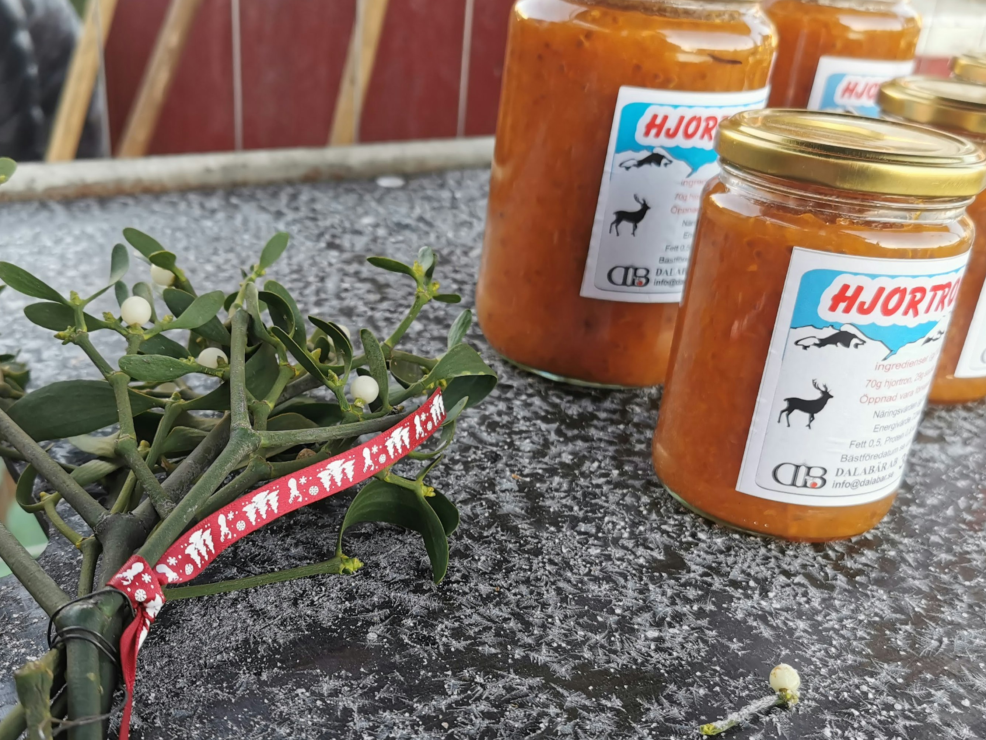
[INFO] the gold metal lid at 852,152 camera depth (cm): 36.7
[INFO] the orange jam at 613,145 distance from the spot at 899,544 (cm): 14.0
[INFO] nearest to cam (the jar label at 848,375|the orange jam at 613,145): jar label
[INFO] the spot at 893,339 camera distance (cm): 38.4
